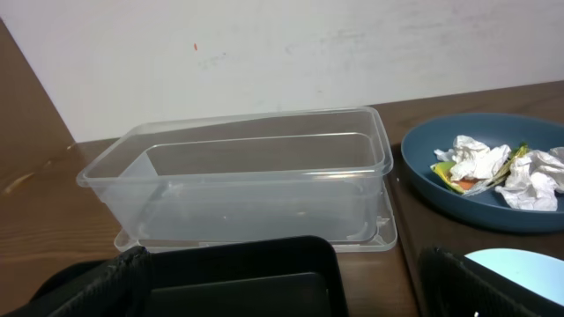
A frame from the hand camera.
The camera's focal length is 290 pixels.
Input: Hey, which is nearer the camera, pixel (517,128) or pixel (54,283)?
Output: pixel (54,283)
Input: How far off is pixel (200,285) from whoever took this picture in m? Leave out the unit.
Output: 0.283
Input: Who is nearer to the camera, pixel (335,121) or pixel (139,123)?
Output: pixel (335,121)
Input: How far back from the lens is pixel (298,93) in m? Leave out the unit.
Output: 0.595
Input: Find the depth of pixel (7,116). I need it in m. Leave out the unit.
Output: 0.540
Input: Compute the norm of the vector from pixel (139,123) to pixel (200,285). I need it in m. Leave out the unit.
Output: 0.482
